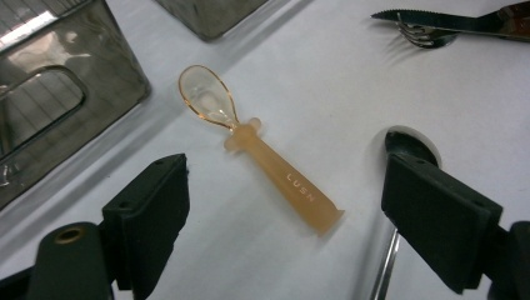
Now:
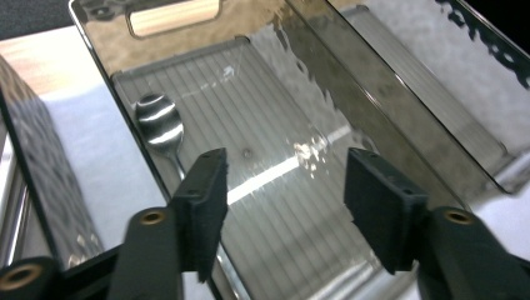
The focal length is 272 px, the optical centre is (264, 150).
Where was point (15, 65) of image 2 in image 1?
out of view
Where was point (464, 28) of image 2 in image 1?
out of view
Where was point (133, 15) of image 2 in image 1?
out of view
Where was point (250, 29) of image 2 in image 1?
out of view
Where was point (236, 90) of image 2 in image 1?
out of view
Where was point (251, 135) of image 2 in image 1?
out of view
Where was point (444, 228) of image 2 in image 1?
on the gripper
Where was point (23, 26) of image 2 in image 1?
out of view
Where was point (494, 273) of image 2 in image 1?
on the gripper
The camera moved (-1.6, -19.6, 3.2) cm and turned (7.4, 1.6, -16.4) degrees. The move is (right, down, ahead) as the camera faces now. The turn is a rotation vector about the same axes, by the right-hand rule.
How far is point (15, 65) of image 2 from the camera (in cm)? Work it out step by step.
Match in image 1: out of view, so can't triangulate
Estimated depth ≈ 25.4 cm
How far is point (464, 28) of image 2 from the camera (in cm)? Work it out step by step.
Match in image 1: out of view, so can't triangulate
Estimated depth ≈ 28.5 cm
